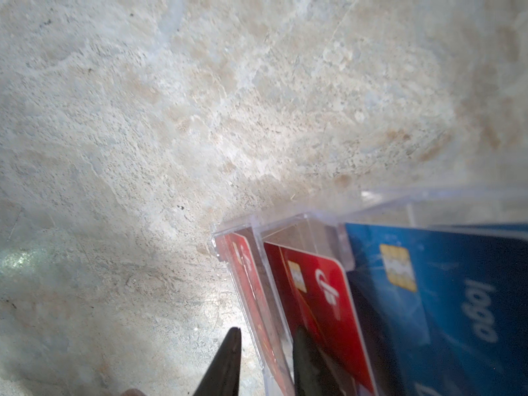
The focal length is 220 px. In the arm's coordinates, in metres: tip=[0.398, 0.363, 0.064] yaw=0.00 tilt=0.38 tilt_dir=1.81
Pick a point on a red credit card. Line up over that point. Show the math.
Red credit card: pixel (310, 277)
Where the gripper would land: (267, 292)
Error right in the image ≈ 0.019 m
Error up in the image ≈ 0.032 m
Image right, in the arm's axes = (cos(yaw), sin(yaw)) = (cos(0.00), sin(0.00)) = (1.000, 0.000)
Image up, in the arm's axes = (-sin(yaw), cos(yaw)) = (0.000, 1.000)
Move = error right × image right + error up × image up = 0.019 × (1.000, 0.000) + 0.032 × (0.000, 1.000) = (0.019, 0.032) m
New position = tip + move = (0.398, 0.363) + (0.019, 0.032) = (0.417, 0.395) m
Length of the move = √(0.019² + 0.032²) = 0.037 m
Lined up to begin with (within 0.02 m)? 0.037 ≥ 0.02, so no
